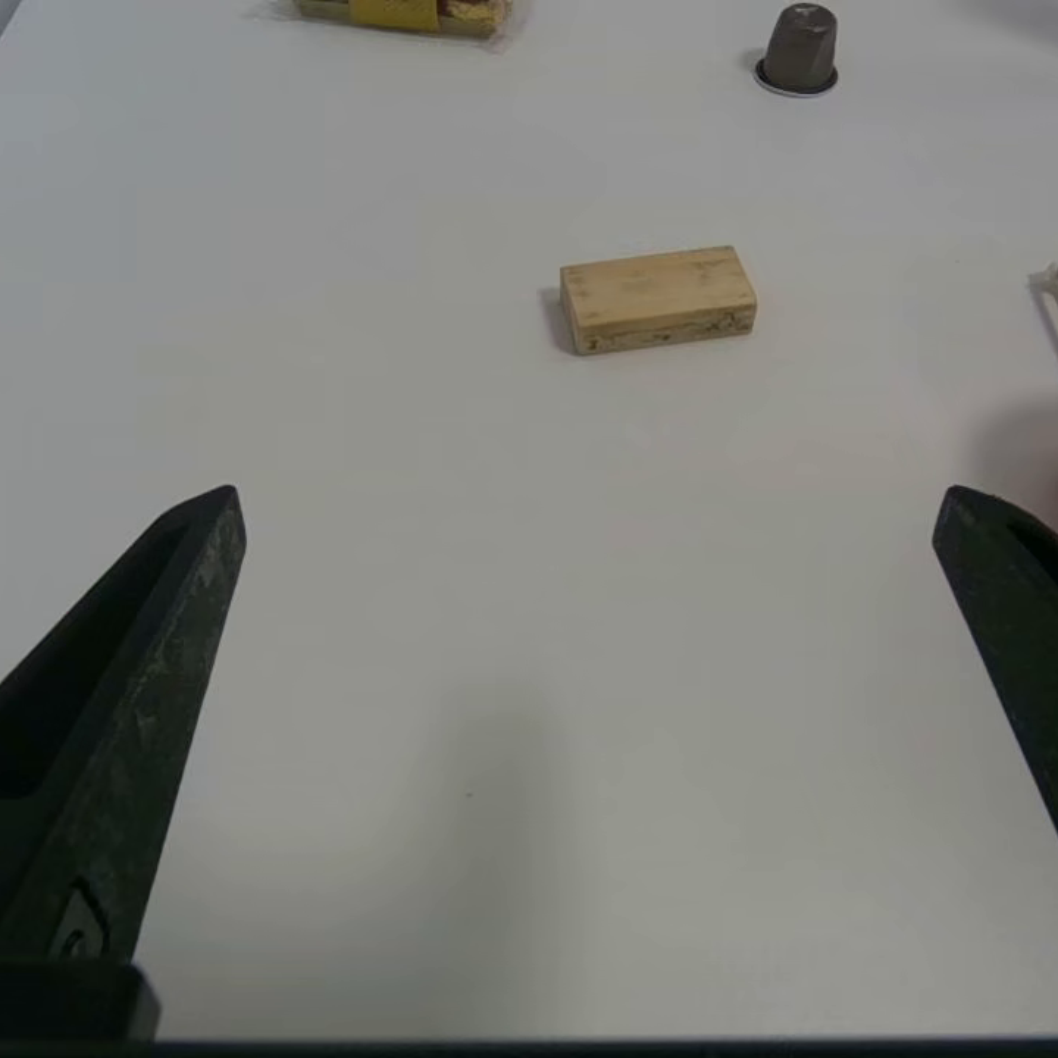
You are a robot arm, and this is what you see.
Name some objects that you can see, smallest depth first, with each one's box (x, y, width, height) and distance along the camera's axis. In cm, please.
wooden block: [560, 247, 197, 107]; 30.7 cm
dark metal cap: [755, 3, 83, 93]; 39.3 cm

